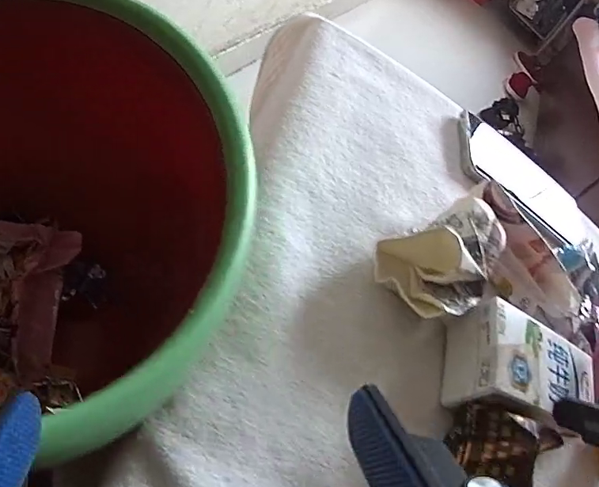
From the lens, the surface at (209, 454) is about 172mm away.
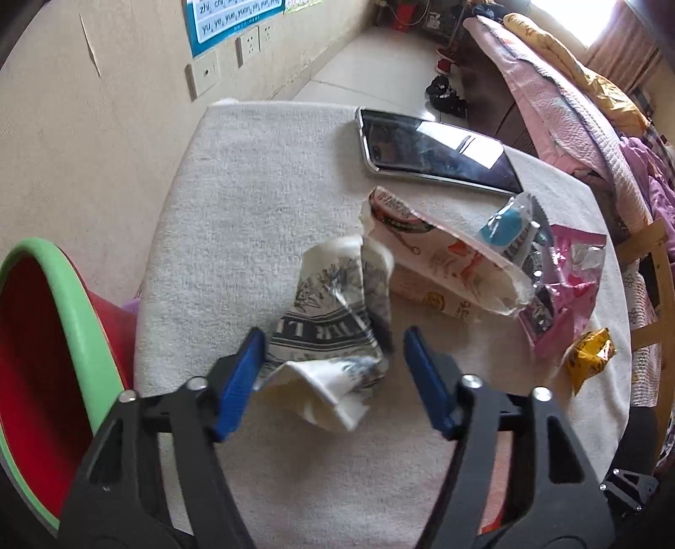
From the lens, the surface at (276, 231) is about 149mm away.
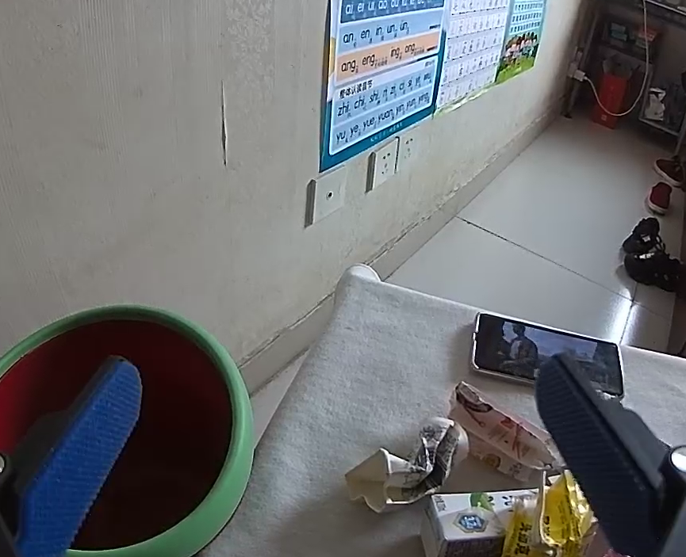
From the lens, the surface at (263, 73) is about 581mm away.
